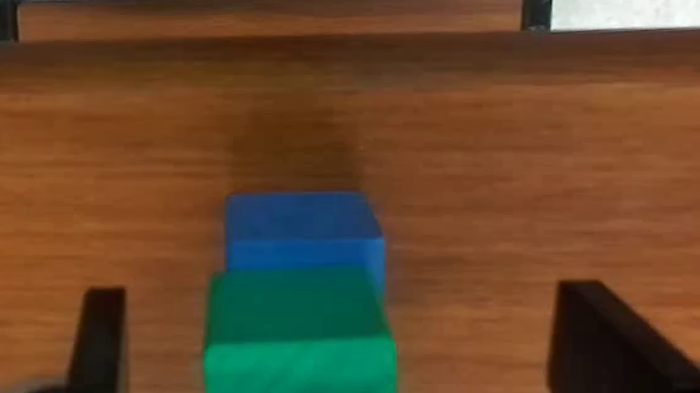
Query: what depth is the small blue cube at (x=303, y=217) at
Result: around 7.2 in
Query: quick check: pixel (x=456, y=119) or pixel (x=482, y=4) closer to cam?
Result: pixel (x=456, y=119)
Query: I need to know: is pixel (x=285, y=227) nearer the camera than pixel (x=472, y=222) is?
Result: yes
